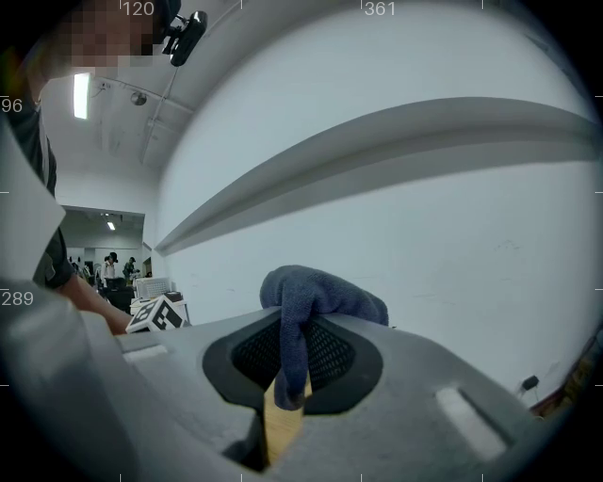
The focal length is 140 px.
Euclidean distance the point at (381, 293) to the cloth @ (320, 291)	41.3 cm
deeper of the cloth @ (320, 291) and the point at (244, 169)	the point at (244, 169)
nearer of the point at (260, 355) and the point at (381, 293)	the point at (260, 355)
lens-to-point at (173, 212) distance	104.2 cm
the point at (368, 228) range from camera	42.2 cm
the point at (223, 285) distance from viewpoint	83.1 cm
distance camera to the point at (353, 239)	44.6 cm
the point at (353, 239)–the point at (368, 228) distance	5.9 cm
